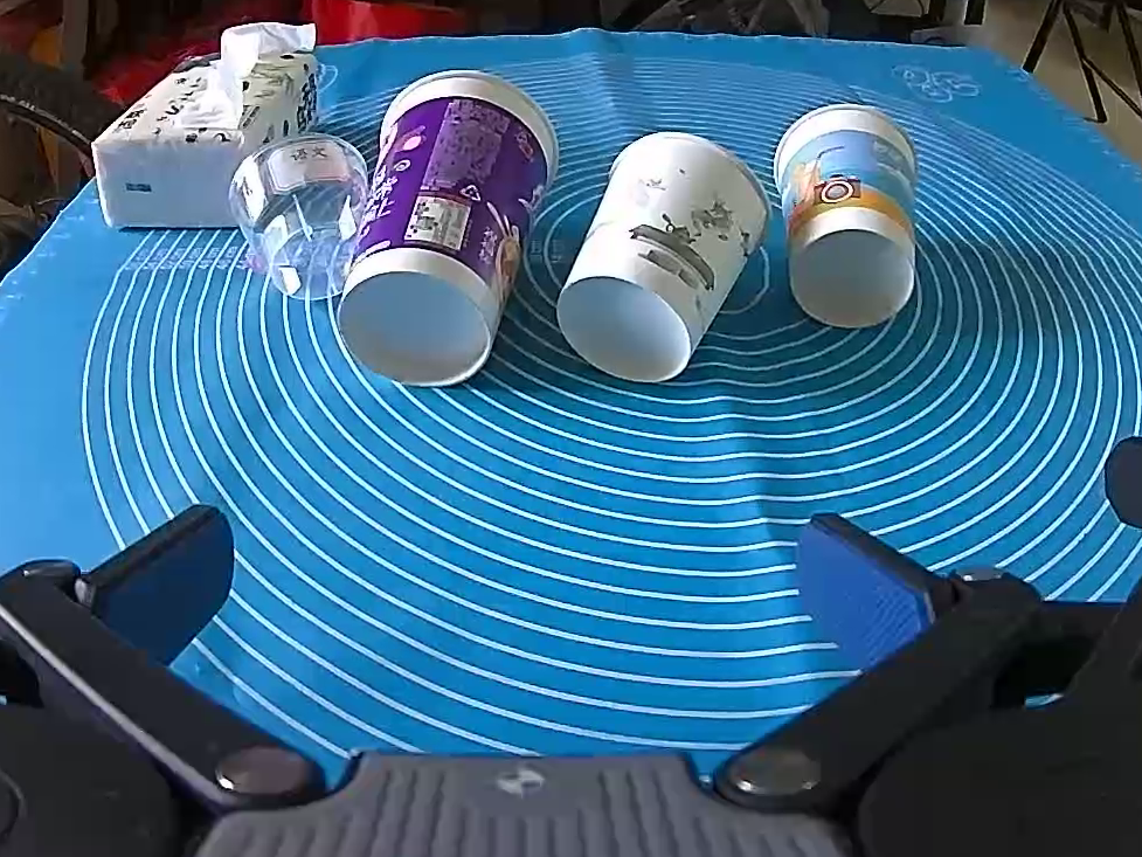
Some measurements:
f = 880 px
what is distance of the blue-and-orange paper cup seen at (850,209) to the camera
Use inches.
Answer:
12.3 inches
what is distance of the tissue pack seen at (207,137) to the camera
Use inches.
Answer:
15.0 inches
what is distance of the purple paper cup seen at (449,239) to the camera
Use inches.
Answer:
11.4 inches
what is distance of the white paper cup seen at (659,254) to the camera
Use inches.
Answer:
11.2 inches
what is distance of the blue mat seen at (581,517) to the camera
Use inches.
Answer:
10.1 inches
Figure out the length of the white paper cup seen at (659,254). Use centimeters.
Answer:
9.3 centimeters
